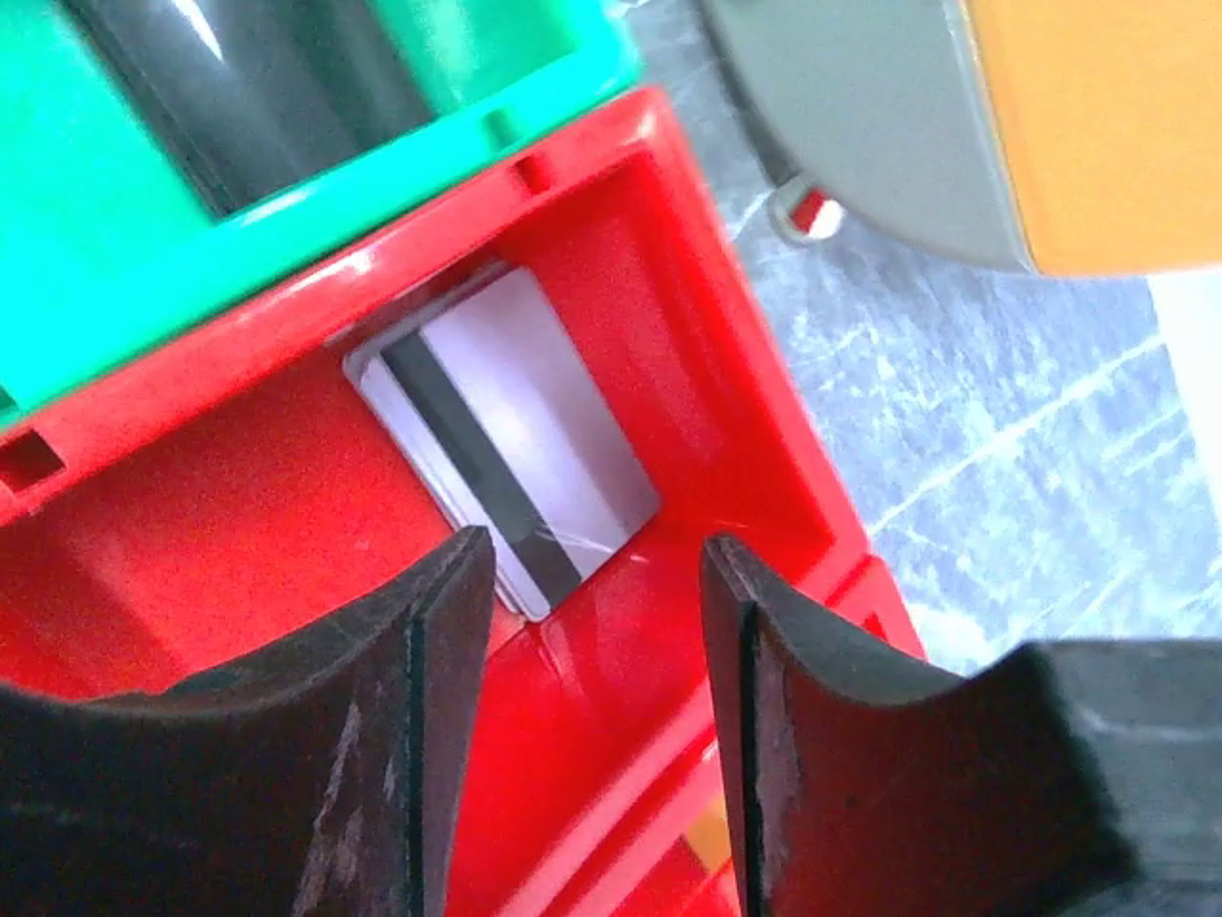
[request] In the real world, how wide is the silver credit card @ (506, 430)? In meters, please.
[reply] 0.057 meters.
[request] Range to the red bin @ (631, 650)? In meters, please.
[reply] 0.195 meters.
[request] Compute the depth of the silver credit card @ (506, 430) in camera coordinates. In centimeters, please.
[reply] 21.0 centimeters.
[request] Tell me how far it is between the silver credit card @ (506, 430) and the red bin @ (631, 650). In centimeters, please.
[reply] 6.9 centimeters.
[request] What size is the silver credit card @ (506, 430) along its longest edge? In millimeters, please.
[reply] 90 millimeters.
